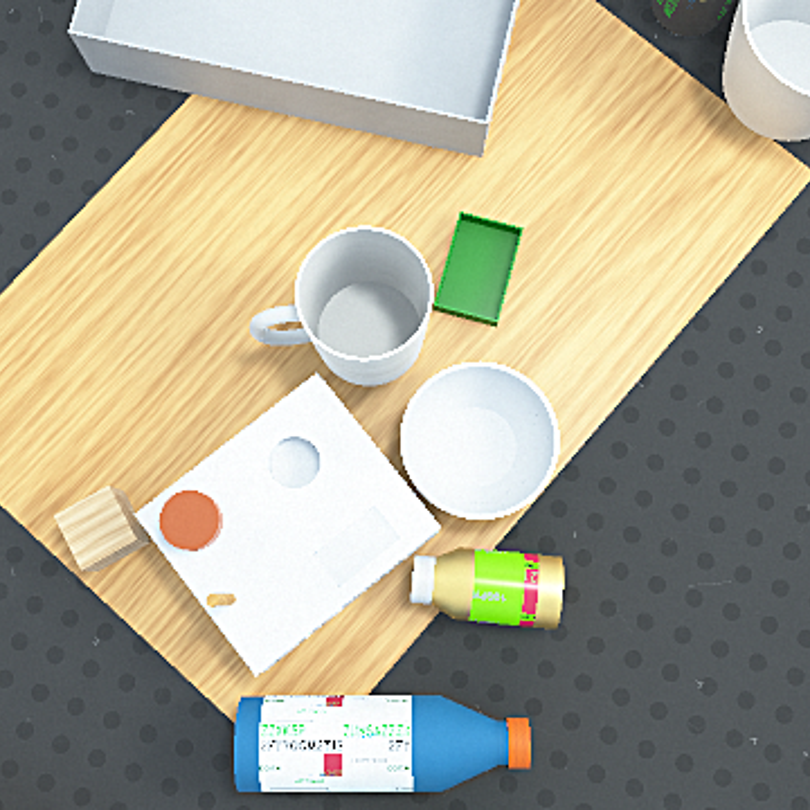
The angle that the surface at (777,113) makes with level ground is 82 deg.
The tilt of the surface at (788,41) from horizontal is 0 deg.
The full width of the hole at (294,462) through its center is 3 cm.
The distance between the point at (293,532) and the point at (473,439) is 14 cm.
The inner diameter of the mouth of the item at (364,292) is 8 cm.
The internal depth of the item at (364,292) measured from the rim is 10 cm.
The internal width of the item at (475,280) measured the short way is 4 cm.
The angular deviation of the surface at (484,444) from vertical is 90 deg.
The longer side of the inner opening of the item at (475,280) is 7 cm.
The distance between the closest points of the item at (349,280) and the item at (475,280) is 1 cm.
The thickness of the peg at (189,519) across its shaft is 4 cm.
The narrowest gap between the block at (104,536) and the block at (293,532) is 1 cm.
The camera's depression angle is 81 deg.
